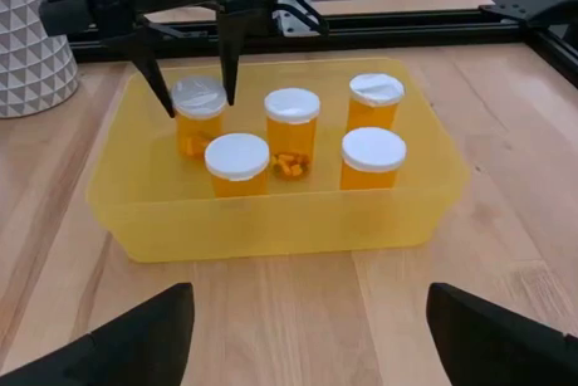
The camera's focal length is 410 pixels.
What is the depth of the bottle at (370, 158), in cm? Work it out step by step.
Physical size ≈ 4.0 cm
Endpoints: (343, 158), (403, 158)
Size in pixels = 403 - 343 = 60 px
Distance = focal length × physical size / size in pixels = 410 × 4.0 / 60 = 27.3 cm
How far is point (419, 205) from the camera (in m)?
0.269
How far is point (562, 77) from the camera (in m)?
0.481
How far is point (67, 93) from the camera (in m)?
0.468
